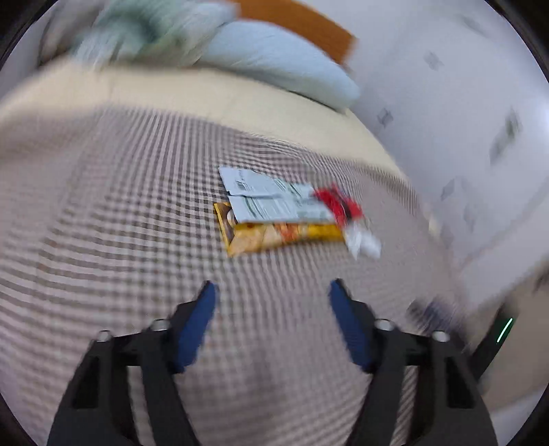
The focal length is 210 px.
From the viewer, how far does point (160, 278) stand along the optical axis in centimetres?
16.7

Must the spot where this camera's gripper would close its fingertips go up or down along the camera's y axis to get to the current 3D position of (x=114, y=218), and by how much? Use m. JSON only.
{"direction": "up", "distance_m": 0.047}

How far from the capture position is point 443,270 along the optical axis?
0.518 m

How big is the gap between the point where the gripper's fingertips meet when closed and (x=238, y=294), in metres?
0.083

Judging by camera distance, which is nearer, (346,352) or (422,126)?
(346,352)

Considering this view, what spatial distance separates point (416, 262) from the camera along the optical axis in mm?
437

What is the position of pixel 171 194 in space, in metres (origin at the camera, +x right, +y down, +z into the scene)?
(-0.117, -0.042, 0.226)

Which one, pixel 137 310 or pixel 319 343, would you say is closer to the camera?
pixel 137 310

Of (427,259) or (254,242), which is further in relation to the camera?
(427,259)

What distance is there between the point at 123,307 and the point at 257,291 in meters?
0.134

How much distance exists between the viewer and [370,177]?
574 mm

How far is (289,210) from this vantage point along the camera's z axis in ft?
0.957

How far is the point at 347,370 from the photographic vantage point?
0.202m

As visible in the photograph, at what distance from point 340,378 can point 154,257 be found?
23.9 cm

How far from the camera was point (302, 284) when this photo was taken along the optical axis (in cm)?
24.7

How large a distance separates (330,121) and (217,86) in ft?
1.527

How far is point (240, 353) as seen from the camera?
0.166 m

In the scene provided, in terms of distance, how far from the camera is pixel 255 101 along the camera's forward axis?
1.745ft

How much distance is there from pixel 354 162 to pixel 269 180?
0.380m

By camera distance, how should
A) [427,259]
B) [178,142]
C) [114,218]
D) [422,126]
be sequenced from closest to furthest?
[114,218] → [178,142] → [427,259] → [422,126]

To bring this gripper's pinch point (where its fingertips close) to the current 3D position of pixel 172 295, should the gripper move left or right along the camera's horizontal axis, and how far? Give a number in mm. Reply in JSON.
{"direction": "left", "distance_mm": 86}

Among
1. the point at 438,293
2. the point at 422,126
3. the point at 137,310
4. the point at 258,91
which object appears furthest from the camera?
the point at 422,126

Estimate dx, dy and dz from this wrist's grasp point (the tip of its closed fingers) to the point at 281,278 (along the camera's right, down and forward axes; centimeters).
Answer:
(1.2, 1.9, 10.7)

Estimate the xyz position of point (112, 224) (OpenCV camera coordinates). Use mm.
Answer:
(-155, -6, 164)

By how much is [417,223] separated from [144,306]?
75.6cm

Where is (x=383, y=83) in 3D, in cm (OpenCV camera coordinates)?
(102.0, -133.7, 138.1)

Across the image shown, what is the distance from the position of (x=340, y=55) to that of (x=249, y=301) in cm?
180.5
